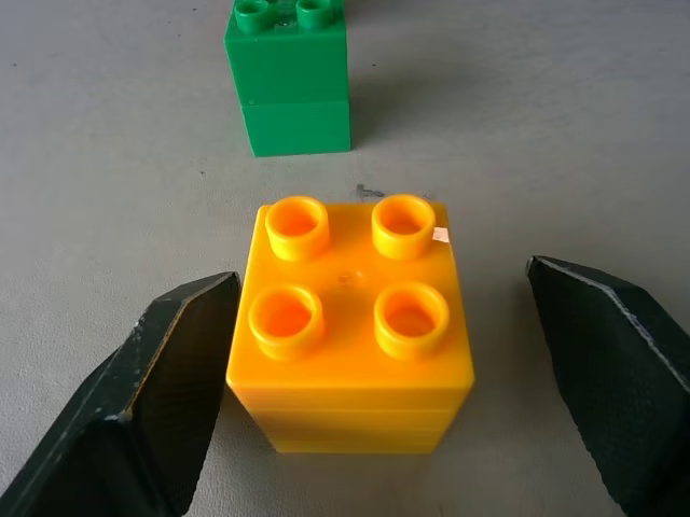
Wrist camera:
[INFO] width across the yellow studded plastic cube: 0.035 m
